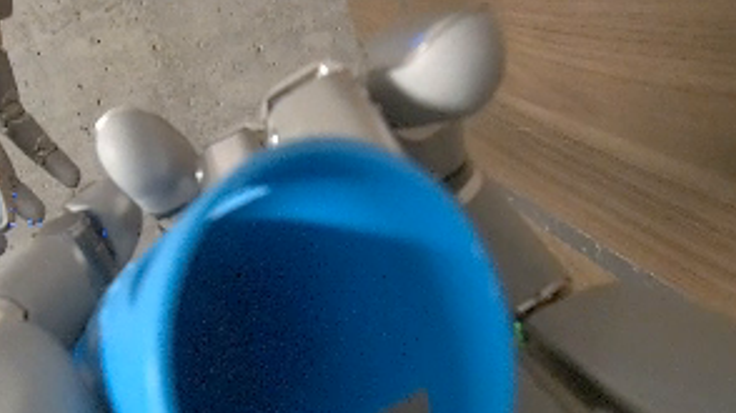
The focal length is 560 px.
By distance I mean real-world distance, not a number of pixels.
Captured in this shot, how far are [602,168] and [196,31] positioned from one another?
1.865ft

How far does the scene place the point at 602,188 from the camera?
37.8 centimetres

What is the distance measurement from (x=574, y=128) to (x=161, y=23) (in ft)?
1.856

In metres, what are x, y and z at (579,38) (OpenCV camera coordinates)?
(0.113, -0.085, 0.349)

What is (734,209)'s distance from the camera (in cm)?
28.7

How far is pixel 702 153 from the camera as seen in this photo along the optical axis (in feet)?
0.965

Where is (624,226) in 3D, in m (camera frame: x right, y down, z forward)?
(0.147, 0.012, 0.372)

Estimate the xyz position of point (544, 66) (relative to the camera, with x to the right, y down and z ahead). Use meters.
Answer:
(0.107, -0.081, 0.393)

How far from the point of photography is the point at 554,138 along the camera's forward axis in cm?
41.0

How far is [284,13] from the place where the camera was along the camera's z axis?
778mm

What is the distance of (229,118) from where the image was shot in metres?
0.796

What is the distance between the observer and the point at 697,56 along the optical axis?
277 mm

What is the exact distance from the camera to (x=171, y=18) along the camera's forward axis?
0.733 metres

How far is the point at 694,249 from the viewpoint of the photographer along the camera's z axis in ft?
1.050

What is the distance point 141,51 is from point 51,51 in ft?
0.397
